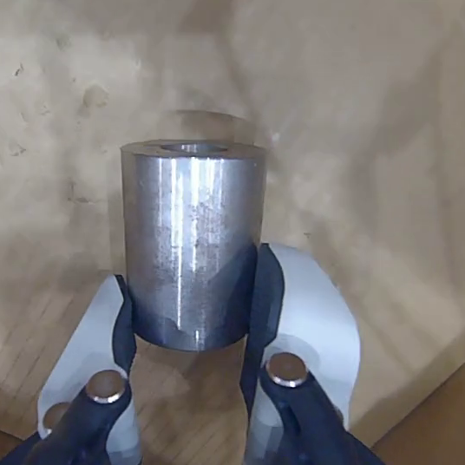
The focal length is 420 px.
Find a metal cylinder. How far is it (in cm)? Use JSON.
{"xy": [191, 194], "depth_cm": 9.9}
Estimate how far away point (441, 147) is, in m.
0.131
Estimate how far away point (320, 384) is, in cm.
9.0
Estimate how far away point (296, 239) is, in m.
0.142
